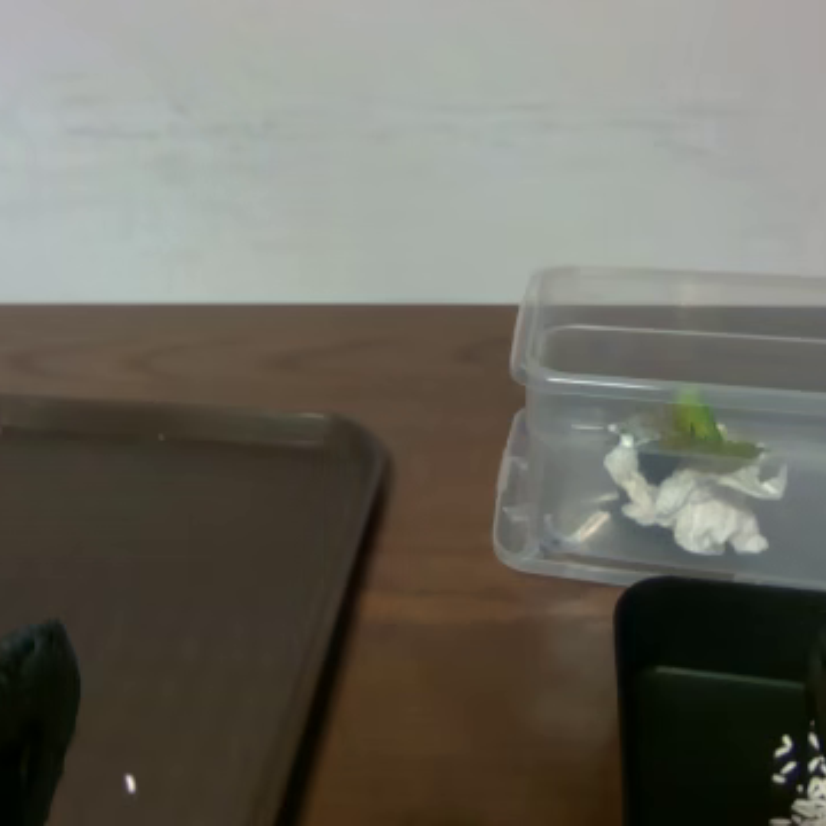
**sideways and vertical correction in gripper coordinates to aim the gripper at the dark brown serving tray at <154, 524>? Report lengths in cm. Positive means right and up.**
[-13.8, -13.6]

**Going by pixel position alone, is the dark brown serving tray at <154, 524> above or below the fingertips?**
above

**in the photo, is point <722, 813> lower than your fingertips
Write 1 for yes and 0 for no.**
1

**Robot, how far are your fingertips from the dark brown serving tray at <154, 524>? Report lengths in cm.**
31.2

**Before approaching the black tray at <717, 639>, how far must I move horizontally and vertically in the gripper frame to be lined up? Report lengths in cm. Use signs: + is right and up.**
[11.1, -12.8]

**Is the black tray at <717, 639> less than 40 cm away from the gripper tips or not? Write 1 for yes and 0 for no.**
1

